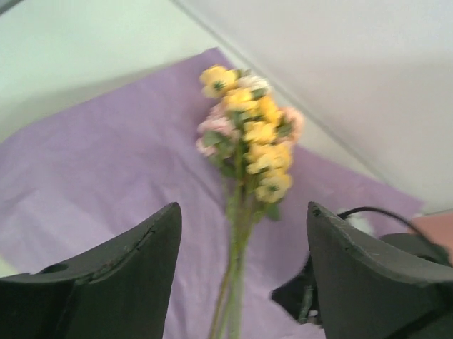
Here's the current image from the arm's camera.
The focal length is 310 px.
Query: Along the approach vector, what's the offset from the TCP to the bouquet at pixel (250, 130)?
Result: Approximately 313 millimeters.
